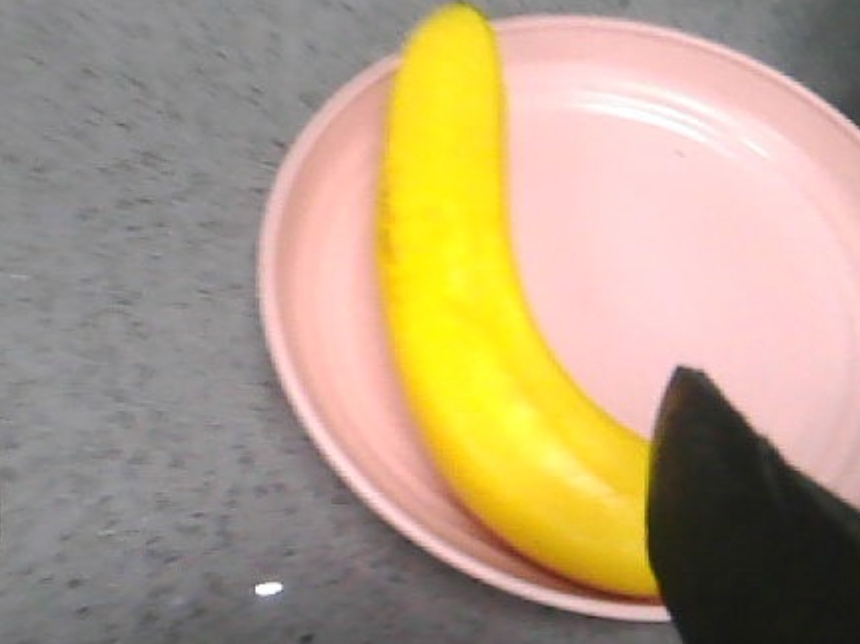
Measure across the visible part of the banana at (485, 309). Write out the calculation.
Physical size ~ 15.1 cm
Endpoints: (397, 73), (588, 585)
Apparent size = sqrt((588 - 397)**2 + (585 - 73)**2) = 546 px
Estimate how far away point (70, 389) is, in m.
0.28
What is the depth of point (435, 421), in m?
0.24
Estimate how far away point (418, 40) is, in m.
0.30
